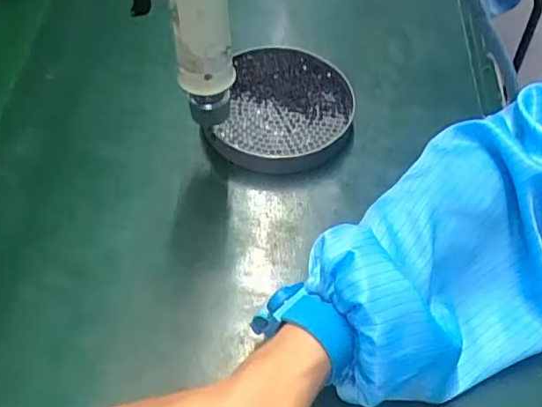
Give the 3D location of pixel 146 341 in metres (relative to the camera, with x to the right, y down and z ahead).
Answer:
(-0.074, 0.082, 0.336)

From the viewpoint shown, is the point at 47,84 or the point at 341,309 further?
the point at 47,84

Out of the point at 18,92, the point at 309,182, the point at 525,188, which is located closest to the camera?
the point at 525,188

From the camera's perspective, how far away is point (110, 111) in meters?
0.44

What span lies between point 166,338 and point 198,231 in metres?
0.08

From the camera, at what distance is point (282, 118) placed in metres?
0.43

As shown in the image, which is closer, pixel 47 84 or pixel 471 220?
pixel 471 220

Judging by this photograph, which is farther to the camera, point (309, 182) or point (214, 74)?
point (309, 182)

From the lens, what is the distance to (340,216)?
38.7cm

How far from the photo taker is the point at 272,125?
1.386 feet

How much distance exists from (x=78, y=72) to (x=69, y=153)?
9.0cm

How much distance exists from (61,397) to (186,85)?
0.20m

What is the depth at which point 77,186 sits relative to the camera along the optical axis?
15.71 inches

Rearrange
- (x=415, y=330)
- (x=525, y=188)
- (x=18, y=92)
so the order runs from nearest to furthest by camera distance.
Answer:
1. (x=415, y=330)
2. (x=525, y=188)
3. (x=18, y=92)

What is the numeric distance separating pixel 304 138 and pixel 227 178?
0.06m

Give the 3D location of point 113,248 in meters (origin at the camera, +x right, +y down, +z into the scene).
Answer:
(-0.102, 0.030, 0.371)

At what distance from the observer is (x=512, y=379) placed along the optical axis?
320 mm

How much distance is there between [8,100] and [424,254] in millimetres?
339

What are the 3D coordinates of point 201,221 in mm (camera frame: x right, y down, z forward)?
(-48, 12, 388)

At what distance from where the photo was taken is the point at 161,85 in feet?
1.49

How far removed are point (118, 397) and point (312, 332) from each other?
0.12 metres

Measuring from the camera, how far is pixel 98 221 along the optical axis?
1.263 feet

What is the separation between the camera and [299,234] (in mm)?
377
